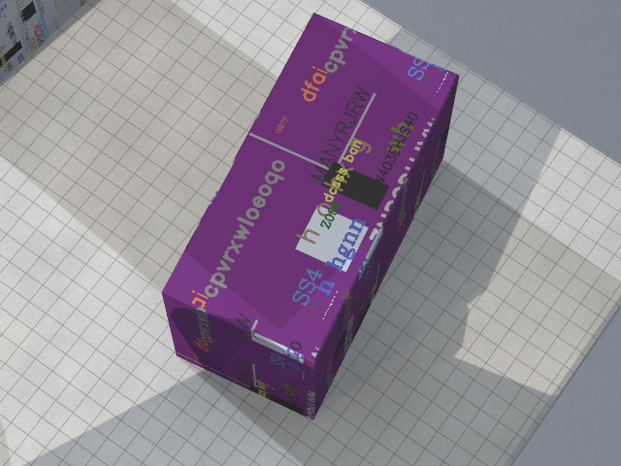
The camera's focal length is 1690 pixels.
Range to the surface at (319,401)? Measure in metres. 0.642 metres
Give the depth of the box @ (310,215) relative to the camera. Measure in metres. 0.598 metres
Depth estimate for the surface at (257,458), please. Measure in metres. 0.645 metres
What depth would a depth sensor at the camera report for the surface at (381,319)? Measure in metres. 0.665 metres
